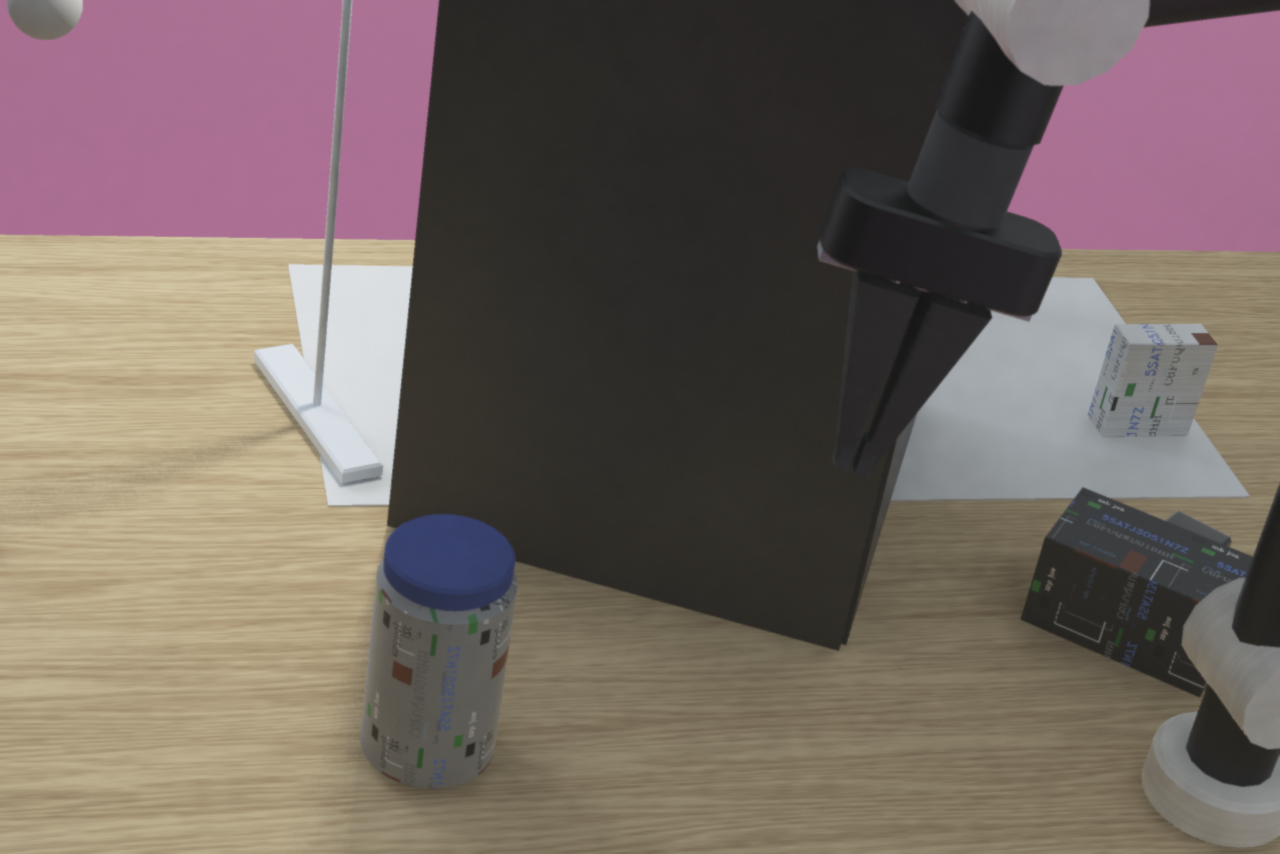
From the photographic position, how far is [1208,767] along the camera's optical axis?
52.88 inches

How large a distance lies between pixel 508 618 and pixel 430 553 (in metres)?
0.057

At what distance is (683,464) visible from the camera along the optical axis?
1.406 metres

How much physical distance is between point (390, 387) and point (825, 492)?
1.265ft

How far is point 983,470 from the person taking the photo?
5.413 ft

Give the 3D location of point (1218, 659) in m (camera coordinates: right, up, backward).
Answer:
(0.335, -0.135, -1.309)

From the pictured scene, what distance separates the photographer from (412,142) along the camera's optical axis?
13.080ft

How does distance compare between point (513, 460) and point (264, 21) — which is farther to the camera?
point (264, 21)

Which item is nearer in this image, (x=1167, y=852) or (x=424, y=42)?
(x=1167, y=852)

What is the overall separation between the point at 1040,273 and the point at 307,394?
0.669m

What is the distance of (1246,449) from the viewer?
173.0cm

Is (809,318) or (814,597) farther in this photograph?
(814,597)

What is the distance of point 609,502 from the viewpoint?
4.710 feet

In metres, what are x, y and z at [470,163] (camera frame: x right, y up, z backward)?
(-0.100, 0.156, -1.336)

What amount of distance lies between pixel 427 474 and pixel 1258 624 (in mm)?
526

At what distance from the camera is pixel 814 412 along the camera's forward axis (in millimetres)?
1363

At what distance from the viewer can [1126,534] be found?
1484 millimetres

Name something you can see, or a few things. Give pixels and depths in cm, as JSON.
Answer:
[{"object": "jar", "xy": [438, 651], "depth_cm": 122.9}]
